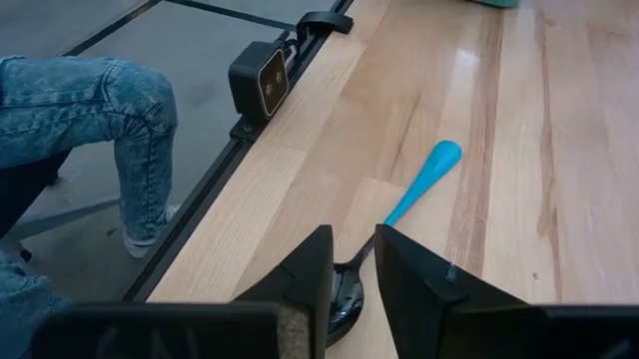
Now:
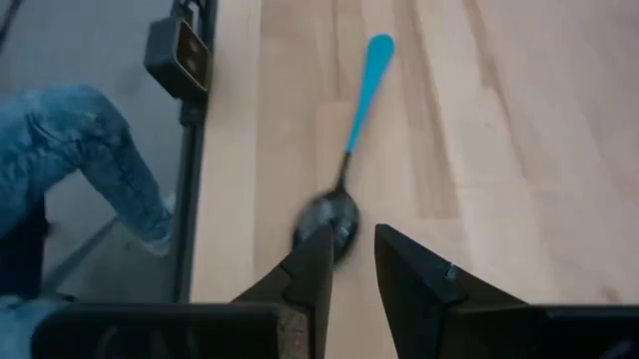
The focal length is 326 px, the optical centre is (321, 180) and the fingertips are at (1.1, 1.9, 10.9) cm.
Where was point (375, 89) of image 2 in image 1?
[428, 187]
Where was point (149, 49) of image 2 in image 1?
[239, 58]
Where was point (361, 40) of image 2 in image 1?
[431, 139]
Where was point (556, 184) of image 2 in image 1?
out of view
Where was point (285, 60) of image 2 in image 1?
[352, 125]
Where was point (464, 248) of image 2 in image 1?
out of view
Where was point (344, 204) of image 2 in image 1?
[356, 286]
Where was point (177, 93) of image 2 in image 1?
[242, 109]
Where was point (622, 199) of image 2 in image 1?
out of view
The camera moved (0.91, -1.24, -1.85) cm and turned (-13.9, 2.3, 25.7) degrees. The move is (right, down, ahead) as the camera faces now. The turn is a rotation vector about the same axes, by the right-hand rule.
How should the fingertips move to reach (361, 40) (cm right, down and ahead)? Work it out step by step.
In image 1: (431, 139)
Lens distortion: small
Without the rotation = (431, 139) rotated by (13.9, -2.3, -25.7) degrees = (376, 13)
Parallax in y = 13 - 40 = -27 px
Pixels from centre = 13 - 180 = -167 px
Depth = (focal length × move down - pixels from centre × move ahead) / parallax = (326 × (-1.24) - (-167) × (-1.85)) / (-27) = (-404.24 - 308.95) / (-27) = -713.19 / (-27) = 26.4 cm
Right of the camera = (x - centre x) × depth / focal length = (361 - 321) × 26.4 / 326 = 3.2 cm
Down from the camera = (y - centre y) × depth / focal length = (40 - 180) × 26.4 / 326 = -11.3 cm
Offset = (right, down, depth) - fingertips = (3.2, -11.3, 26.4) - (1.1, 1.9, 10.9) = (2.1, -13.2, 15.5) cm
If I closed now, would that point be between the fingertips? no
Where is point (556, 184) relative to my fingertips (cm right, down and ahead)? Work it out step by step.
In image 1: out of view, so can't triangulate
Depth ≈ 20.6 cm
Right of the camera ≈ 15.1 cm
Down from the camera ≈ 0.3 cm
Offset = (right, down, depth) - fingertips = (15.1, 0.3, 20.6) - (1.1, 1.9, 10.9) = (14.0, -1.6, 9.7) cm
If I closed now, would that point be between the fingertips? no
